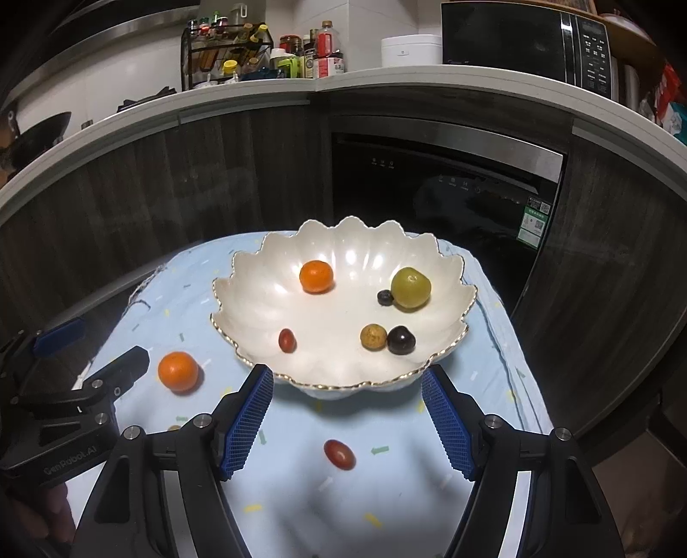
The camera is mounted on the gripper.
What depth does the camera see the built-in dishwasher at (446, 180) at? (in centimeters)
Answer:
46 centimeters
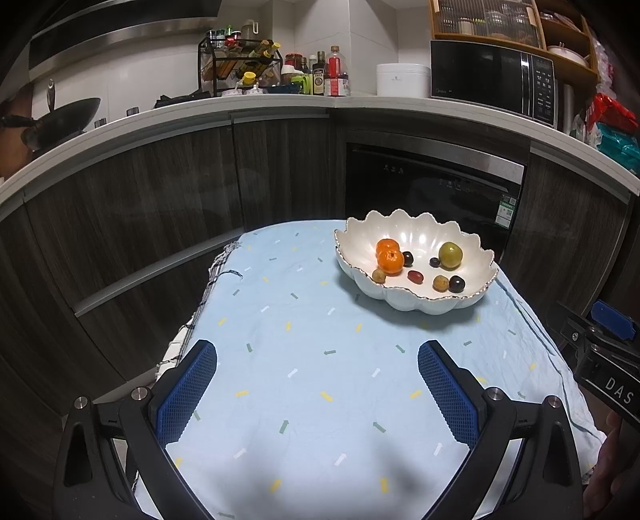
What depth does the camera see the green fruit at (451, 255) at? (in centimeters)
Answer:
40 centimeters
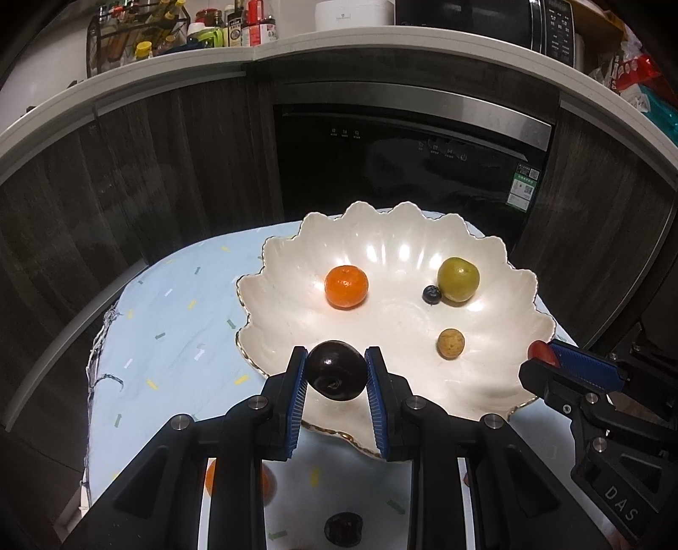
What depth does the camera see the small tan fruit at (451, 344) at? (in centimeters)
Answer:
21 centimeters
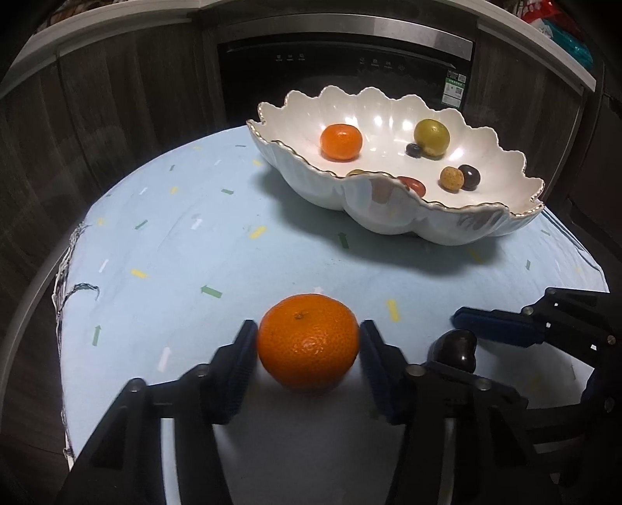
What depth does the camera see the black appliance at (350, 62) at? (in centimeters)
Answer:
36 centimeters
